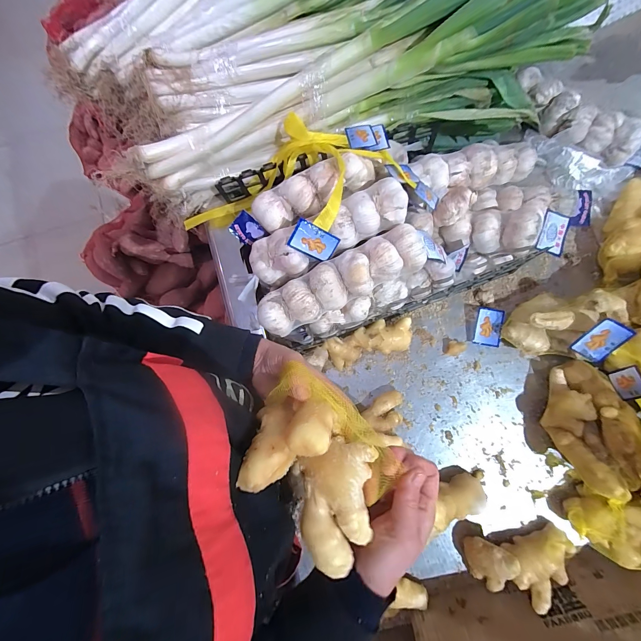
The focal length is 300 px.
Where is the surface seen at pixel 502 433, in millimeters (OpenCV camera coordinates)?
(280, 174, 464)

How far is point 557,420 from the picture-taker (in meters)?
0.430

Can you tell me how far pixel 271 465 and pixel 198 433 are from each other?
2.95 inches

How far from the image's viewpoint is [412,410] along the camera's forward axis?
1.603 feet

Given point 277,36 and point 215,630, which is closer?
point 215,630

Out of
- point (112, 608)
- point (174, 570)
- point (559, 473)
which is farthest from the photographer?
point (559, 473)

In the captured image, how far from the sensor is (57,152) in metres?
1.488

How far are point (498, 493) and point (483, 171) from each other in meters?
0.482

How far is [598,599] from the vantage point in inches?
14.63

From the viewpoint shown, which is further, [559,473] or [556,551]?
[559,473]

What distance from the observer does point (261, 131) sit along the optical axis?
18.56 inches

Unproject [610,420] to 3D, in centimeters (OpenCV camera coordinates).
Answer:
(37.1, 12.7, 38.5)

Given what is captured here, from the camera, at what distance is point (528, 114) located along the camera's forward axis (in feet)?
1.318

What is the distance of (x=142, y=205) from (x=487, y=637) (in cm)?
116.6

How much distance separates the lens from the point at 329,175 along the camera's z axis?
1.345 feet

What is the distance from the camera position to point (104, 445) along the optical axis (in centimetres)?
17.4

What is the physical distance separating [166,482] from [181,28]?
67.5 centimetres

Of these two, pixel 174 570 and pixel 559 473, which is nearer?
pixel 174 570

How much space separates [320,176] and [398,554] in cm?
43.0

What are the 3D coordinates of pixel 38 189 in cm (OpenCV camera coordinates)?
(-141.7, -65.9, 151.4)

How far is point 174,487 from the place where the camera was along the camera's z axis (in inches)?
7.59

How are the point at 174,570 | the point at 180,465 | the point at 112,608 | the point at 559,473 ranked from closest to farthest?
the point at 112,608 < the point at 174,570 < the point at 180,465 < the point at 559,473

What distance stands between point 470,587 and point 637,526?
0.745 feet
